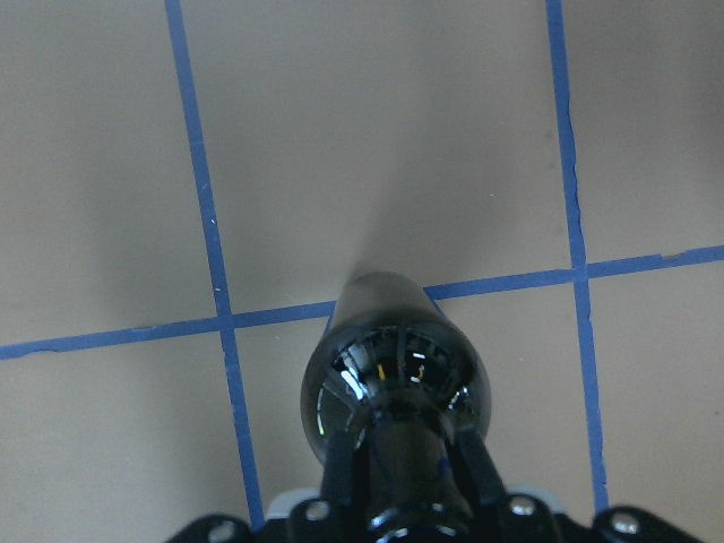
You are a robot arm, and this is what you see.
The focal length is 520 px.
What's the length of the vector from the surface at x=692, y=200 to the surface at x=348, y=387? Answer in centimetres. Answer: roughly 28.7 centimeters
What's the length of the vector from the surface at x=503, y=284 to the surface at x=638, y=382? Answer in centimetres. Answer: roughly 11.5 centimeters
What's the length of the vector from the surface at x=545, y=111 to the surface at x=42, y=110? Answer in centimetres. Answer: roughly 33.5 centimeters
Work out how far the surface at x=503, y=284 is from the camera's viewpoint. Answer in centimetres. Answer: Maybe 35.2 centimeters.
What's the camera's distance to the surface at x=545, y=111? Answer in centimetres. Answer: I'd estimate 34.0 centimeters.
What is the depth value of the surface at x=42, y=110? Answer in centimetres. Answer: The camera is 35.1 centimeters from the surface at x=42, y=110.
